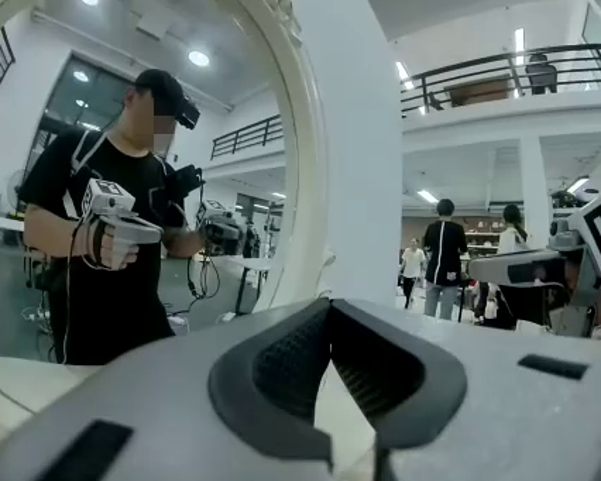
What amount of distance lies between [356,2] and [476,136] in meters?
2.36

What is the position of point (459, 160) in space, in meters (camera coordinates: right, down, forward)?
(2.291, -1.090, 2.420)

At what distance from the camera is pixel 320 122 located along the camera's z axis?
1.027 feet

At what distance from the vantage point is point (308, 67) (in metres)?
0.27

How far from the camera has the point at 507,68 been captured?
137.9 centimetres

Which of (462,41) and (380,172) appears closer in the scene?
(380,172)

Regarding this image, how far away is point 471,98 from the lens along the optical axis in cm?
189.1

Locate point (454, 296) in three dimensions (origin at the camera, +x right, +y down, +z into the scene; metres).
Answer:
(1.641, 0.682, 1.987)

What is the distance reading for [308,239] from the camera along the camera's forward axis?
340 mm

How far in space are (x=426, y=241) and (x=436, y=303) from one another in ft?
2.33

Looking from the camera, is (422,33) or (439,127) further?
(422,33)

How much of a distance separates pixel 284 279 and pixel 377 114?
1.821 ft

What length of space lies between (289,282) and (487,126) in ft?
9.34

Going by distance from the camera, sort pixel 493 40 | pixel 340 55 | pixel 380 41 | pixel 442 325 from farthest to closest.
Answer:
1. pixel 493 40
2. pixel 380 41
3. pixel 340 55
4. pixel 442 325

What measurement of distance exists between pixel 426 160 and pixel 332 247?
10.328 ft

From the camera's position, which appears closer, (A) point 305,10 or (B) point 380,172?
(A) point 305,10

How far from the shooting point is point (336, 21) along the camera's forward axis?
33.1 centimetres

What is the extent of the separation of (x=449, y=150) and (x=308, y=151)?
283.8 centimetres

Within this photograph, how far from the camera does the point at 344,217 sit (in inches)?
16.85

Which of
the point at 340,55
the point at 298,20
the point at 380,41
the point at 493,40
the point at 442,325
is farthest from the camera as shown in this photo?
the point at 493,40

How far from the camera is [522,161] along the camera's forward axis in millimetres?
1447

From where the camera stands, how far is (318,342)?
0.337 feet

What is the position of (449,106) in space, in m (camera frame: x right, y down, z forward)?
(2.089, -1.825, 2.166)
